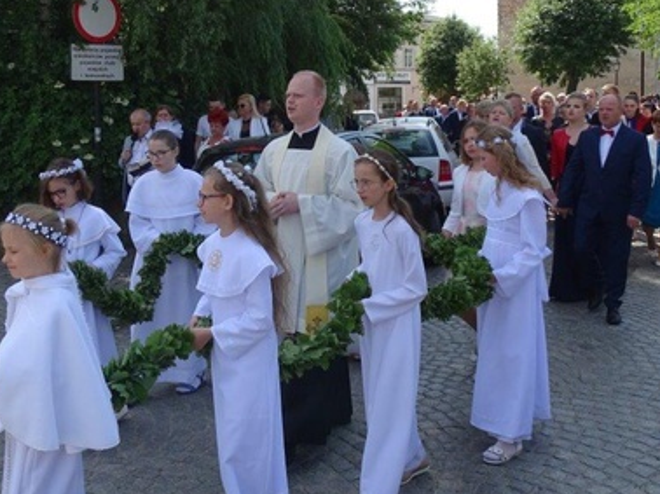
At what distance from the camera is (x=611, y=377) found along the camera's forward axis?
6.80 metres

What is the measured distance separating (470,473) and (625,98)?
8.82 metres

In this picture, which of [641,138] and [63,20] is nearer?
[641,138]

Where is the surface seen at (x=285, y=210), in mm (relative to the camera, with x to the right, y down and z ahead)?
(-273, -226, 5258)

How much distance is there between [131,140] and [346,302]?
803 centimetres

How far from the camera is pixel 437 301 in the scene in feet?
15.7

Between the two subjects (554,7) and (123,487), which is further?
(554,7)

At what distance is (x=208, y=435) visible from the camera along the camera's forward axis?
569 cm

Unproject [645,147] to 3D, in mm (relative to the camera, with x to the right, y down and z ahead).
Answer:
(2938, -939, 8183)

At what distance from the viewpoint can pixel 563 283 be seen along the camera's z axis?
365 inches

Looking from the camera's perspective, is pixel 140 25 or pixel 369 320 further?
pixel 140 25

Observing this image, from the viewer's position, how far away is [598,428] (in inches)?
227

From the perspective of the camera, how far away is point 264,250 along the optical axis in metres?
4.12

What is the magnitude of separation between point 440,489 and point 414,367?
2.97ft

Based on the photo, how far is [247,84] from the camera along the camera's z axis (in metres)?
14.2

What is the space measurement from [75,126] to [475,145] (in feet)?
23.0

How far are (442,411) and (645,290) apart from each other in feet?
14.9

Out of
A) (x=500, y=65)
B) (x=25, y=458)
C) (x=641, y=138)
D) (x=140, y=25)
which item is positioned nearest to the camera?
(x=25, y=458)

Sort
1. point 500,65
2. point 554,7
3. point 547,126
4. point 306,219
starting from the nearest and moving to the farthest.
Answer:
1. point 306,219
2. point 547,126
3. point 554,7
4. point 500,65

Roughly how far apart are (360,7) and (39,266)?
2219 centimetres

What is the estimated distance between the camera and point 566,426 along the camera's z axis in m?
5.82

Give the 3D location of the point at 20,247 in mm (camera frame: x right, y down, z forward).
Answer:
(-1231, 0, 3385)

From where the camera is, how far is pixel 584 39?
139 feet
